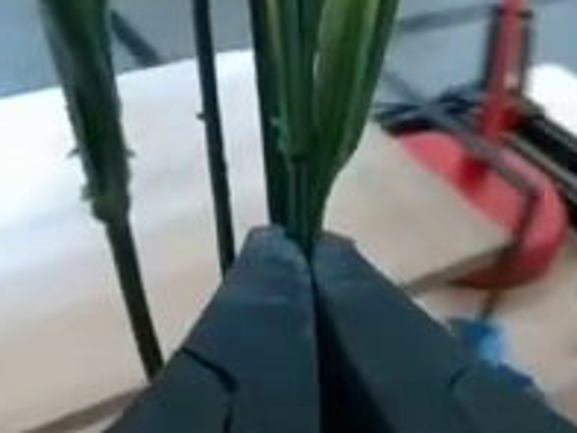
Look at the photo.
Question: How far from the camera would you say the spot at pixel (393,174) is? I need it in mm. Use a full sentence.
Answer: From the viewpoint of this photo, the spot at pixel (393,174) is 491 millimetres away.

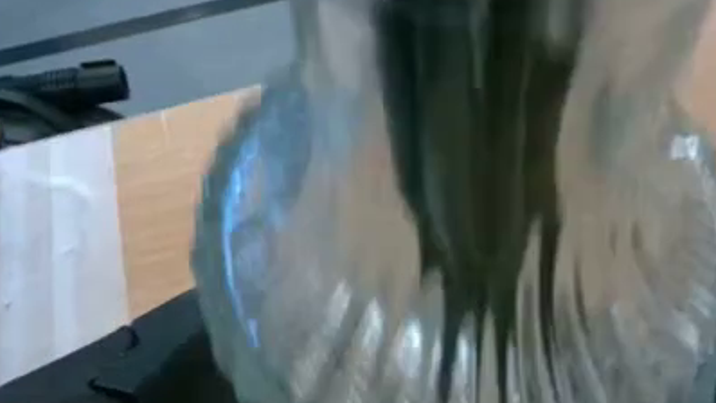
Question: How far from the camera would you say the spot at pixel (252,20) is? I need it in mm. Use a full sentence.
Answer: From the viewpoint of this photo, the spot at pixel (252,20) is 1838 millimetres away.

